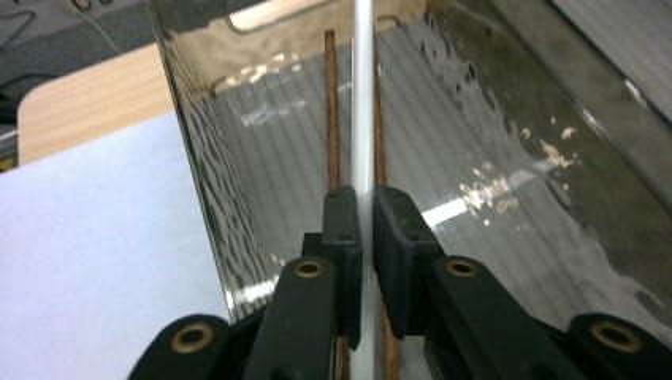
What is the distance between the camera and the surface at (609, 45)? Roughly 9.1 inches.
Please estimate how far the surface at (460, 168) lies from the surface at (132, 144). Roughly 8.7 inches.
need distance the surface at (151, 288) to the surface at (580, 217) Roughly 9.0 inches.
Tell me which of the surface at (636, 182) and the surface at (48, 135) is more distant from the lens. The surface at (48, 135).
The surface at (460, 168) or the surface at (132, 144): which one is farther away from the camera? The surface at (132, 144).
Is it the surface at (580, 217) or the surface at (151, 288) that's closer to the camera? The surface at (580, 217).
